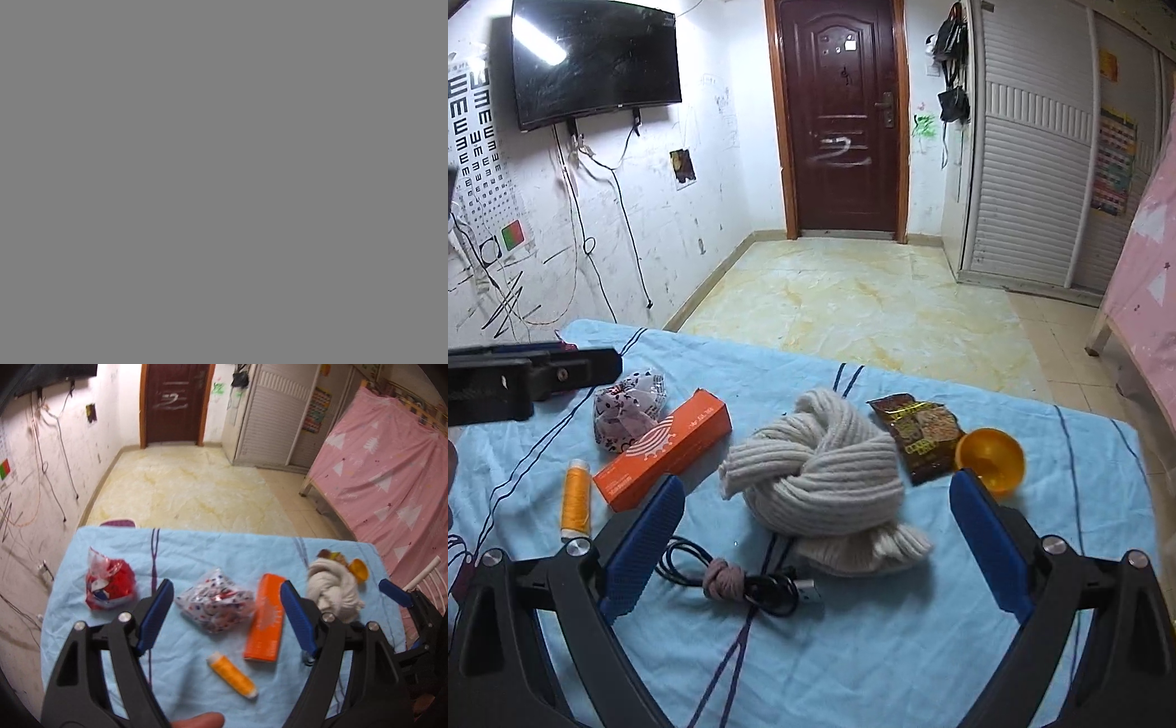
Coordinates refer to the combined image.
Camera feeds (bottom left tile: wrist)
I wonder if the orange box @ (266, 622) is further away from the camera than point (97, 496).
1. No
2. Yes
1

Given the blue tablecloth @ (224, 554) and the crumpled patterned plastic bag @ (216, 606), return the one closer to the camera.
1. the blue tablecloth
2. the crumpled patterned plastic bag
2

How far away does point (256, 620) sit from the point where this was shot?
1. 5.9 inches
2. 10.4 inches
1

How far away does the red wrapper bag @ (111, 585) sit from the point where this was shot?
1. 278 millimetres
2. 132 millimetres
2

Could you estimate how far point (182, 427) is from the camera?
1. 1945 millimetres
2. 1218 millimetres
1

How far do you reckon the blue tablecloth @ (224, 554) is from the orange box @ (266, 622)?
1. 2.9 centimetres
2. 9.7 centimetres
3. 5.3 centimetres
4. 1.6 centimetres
2

